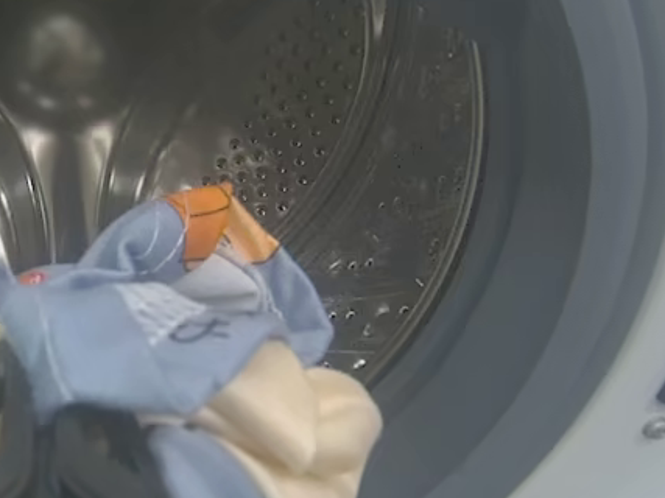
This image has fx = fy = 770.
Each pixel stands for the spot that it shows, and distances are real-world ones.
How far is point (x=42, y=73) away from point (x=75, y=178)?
approx 0.078 m
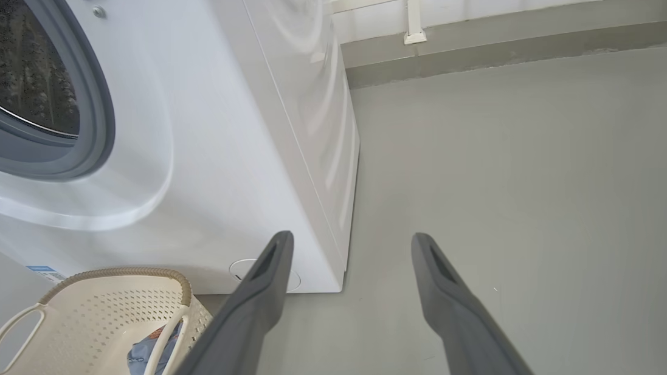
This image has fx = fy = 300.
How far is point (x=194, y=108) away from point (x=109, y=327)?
approx 0.496 m
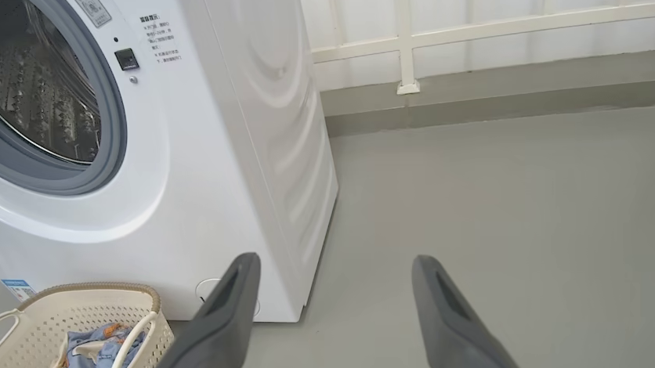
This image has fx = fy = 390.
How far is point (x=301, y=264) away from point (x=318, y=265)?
approx 0.109 m
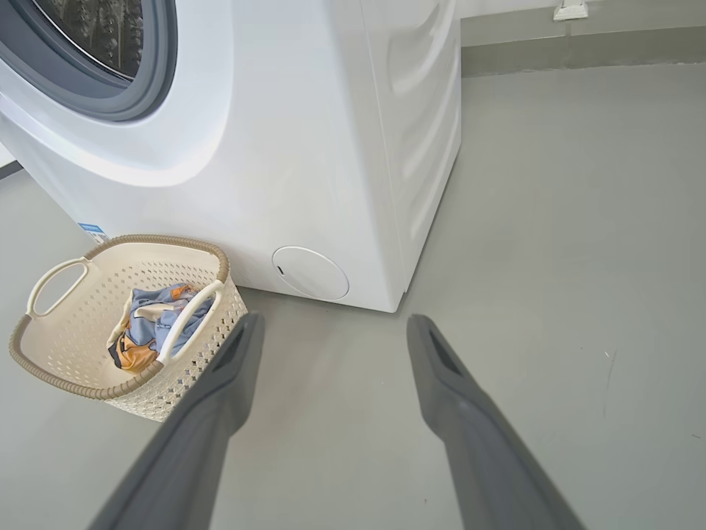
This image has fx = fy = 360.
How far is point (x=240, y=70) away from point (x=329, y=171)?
approx 0.106 m
